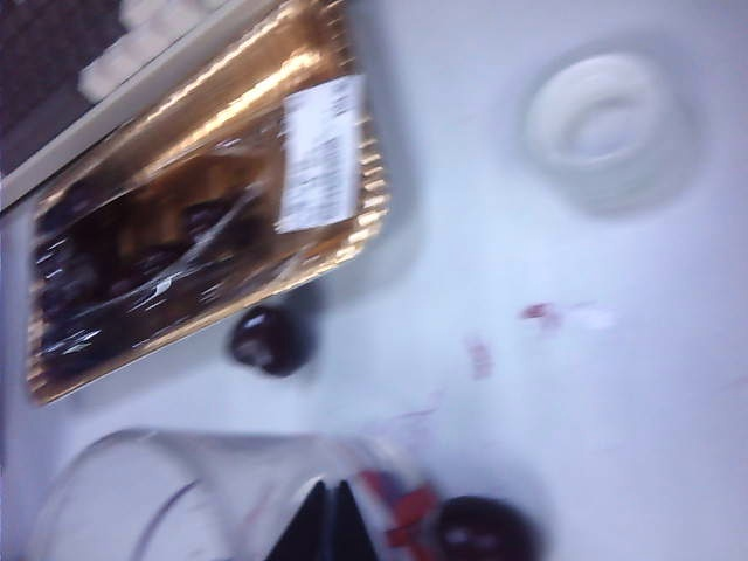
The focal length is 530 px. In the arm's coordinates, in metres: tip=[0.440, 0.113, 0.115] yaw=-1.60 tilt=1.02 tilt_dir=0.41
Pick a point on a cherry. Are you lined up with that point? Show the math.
Cherry: at (485, 532)
Spot straight below the gripper: (512, 479)
Offset right in the picture ≈ -0.001 m
Offset up in the picture ≈ -0.013 m
Picture right, in the arm's axes = (cos(yaw), sin(yaw)) = (cos(-1.60), sin(-1.60)) = (-0.029, -1.000)
Picture up, in the arm's axes = (-sin(yaw), cos(yaw)) = (1.000, -0.029)
Move = offset right × picture right + offset up × picture up = -0.001 × (-0.029, -1.000) + (-0.013) × (1.000, -0.029) = (-0.013, 0.001) m
New position = tip + move = (0.440, 0.113) + (-0.013, 0.001) = (0.427, 0.114) m
Distance to move = √((-0.013)² + 0.001²) = 0.013 m
Lined up (within 0.02 m)? 0.013 < 0.02, so yes
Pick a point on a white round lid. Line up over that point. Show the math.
White round lid: at (608, 123)
Spot straight below the gripper: (512, 479)
Offset right in the picture ≈ 0.041 m
Offset up in the picture ≈ 0.106 m
Picture right, in the arm's axes = (cos(yaw), sin(yaw)) = (cos(-1.60), sin(-1.60)) = (-0.029, -1.000)
Picture up, in the arm's axes = (-sin(yaw), cos(yaw)) = (1.000, -0.029)
Move = offset right × picture right + offset up × picture up = 0.041 × (-0.029, -1.000) + 0.106 × (1.000, -0.029) = (0.105, -0.044) m
New position = tip + move = (0.440, 0.113) + (0.105, -0.044) = (0.545, 0.069) m
Distance to move = √(0.105² + (-0.044)²) = 0.114 m
Lined up before moving (within 0.02 m)? 0.114 ≥ 0.02, so no
